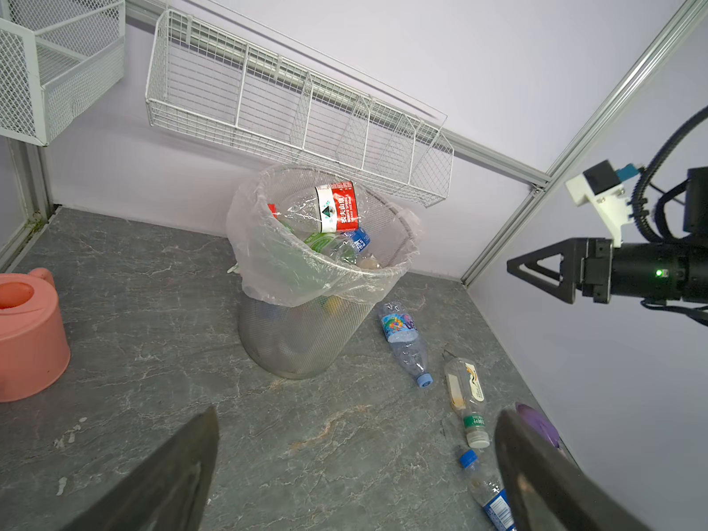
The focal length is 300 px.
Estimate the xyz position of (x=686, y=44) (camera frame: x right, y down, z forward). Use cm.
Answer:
(72.6, -45.2, 66.1)

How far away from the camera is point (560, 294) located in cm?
31.7

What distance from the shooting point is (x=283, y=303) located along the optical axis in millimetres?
390

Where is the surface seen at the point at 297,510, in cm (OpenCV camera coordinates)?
(-7.8, 31.4, 41.0)

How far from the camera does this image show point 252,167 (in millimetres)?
666

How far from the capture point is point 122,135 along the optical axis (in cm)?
56.2

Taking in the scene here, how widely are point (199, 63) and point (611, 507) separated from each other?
2.236ft

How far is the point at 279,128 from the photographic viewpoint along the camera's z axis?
62.3 cm

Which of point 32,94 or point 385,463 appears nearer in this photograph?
point 32,94

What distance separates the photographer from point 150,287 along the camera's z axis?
0.550 meters

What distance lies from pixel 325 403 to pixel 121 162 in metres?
0.599

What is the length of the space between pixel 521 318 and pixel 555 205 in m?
0.320

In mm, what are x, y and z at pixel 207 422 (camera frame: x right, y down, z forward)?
(-45, 45, 90)

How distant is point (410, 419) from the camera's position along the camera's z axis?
589 millimetres

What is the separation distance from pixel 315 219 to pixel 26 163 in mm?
541

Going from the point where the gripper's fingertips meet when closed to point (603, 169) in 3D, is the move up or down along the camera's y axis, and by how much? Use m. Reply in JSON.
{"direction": "up", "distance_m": 0.146}

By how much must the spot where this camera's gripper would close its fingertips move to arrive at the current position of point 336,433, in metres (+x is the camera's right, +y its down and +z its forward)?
(-0.027, 0.216, 0.412)

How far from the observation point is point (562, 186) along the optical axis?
86.1cm

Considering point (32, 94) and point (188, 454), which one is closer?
point (188, 454)

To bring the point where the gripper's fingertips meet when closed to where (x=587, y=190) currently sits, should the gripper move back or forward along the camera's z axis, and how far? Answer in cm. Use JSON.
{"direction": "forward", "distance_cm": 23.4}

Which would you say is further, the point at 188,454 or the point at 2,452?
the point at 2,452

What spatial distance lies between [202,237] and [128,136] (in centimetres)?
23.0

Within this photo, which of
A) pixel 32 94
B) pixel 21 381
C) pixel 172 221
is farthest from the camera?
pixel 172 221

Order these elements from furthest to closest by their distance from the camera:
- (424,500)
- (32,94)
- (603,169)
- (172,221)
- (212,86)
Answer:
(172,221), (212,86), (424,500), (603,169), (32,94)

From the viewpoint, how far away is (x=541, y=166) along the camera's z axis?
0.861 metres

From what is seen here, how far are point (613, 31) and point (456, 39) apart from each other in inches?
14.58

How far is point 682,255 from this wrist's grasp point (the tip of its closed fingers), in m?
0.359
